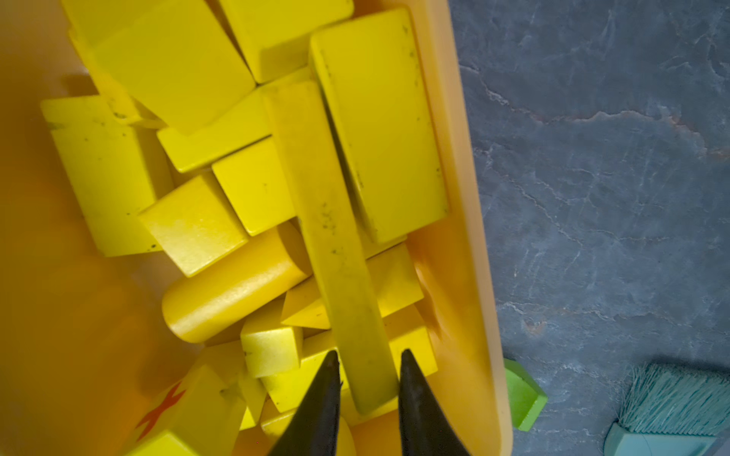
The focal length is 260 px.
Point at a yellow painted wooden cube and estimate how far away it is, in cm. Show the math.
Position in the image: (194, 224)
Edge pixels: (162, 246), (229, 204)
Size in the image = √((229 - 162)² + (246 - 204)²) = 79 px
True size ≈ 3.1 cm
Distance from the camera = focal length × true size / size in the image = 260 × 3.1 / 79 = 10.2 cm
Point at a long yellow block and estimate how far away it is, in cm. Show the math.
Position in the image: (391, 113)
Edge pixels: (340, 139), (429, 111)
Size in the image = √((429 - 340)² + (139 - 111)²) = 93 px
True size ≈ 2.8 cm
Distance from the camera = focal length × true size / size in the image = 260 × 2.8 / 93 = 7.8 cm
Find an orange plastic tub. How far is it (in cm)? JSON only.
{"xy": [92, 353], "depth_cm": 10.2}
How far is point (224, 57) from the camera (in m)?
0.08
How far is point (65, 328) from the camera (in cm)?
9.5
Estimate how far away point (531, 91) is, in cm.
13.9
